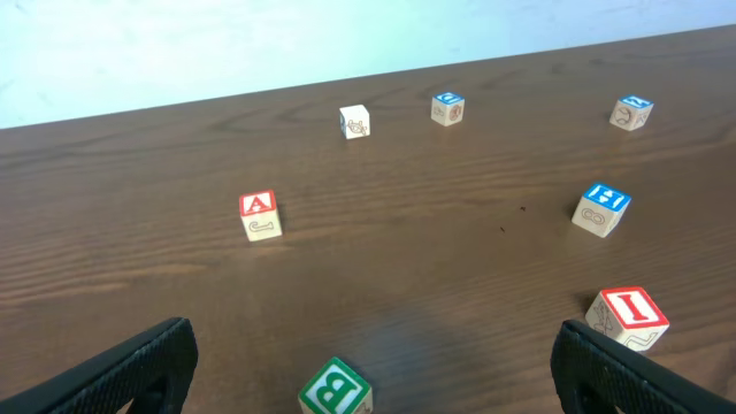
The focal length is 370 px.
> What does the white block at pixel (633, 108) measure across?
Looks like 4.1 cm.
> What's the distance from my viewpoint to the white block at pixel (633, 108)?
Close to 44.3 cm.
